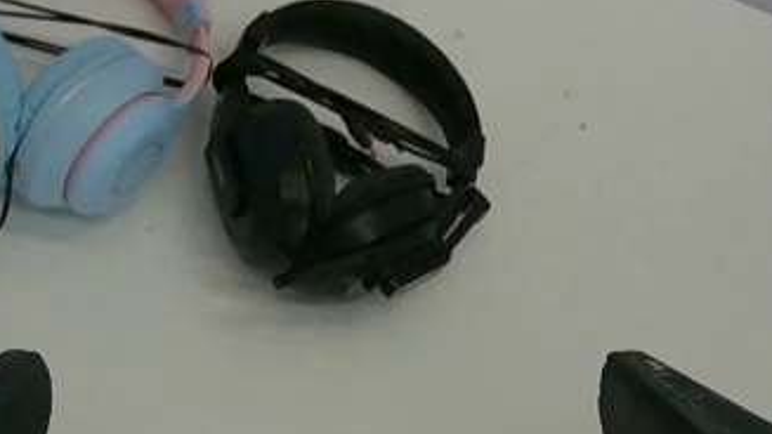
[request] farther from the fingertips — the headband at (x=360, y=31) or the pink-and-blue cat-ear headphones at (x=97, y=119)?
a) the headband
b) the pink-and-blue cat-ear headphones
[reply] a
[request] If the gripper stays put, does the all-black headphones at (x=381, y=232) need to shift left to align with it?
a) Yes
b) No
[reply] a
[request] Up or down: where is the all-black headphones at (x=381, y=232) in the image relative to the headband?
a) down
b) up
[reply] a
